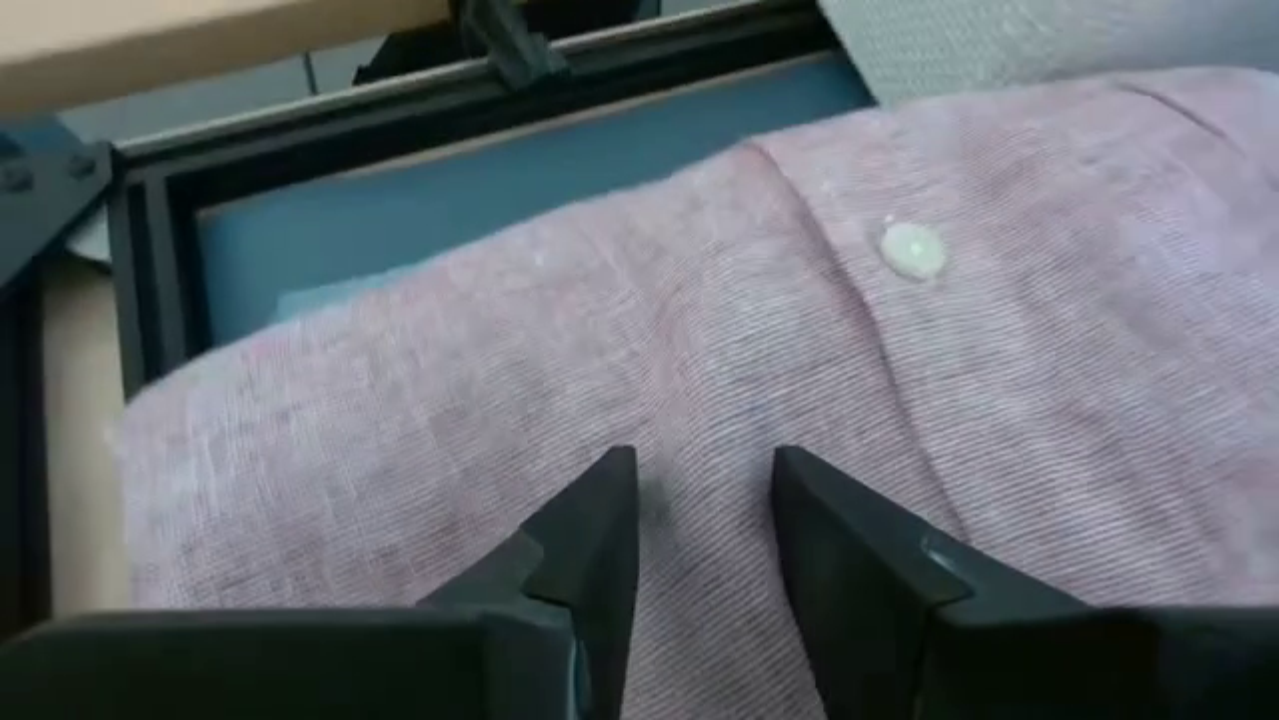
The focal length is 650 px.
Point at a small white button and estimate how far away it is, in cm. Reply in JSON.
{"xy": [910, 253], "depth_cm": 12.8}
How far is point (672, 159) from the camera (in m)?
0.262
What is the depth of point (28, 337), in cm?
21.5
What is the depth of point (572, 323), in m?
0.129
